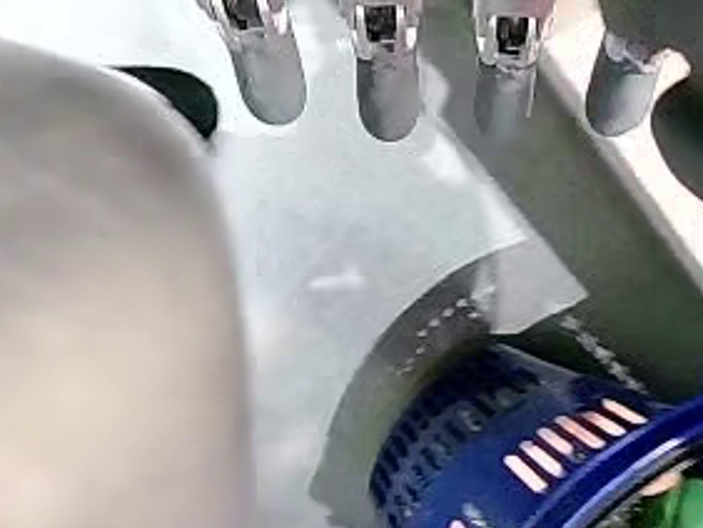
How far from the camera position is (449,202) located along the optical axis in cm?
68.6

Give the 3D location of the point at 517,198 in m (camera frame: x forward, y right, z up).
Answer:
(0.699, 0.149, 0.058)

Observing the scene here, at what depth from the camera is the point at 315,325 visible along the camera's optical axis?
0.685m

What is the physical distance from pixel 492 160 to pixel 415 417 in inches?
9.39

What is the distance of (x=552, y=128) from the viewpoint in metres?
0.690

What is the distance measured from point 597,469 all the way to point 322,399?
1.090 feet

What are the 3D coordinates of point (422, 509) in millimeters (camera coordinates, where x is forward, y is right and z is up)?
(561, 51, -183)

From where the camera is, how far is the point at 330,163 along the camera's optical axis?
25.89 inches

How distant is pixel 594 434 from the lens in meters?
0.484

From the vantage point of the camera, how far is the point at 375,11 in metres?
0.201

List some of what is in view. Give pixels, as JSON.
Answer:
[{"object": "basket", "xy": [479, 504]}]

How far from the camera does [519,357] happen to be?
66.8 centimetres

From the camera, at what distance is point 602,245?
72.7cm
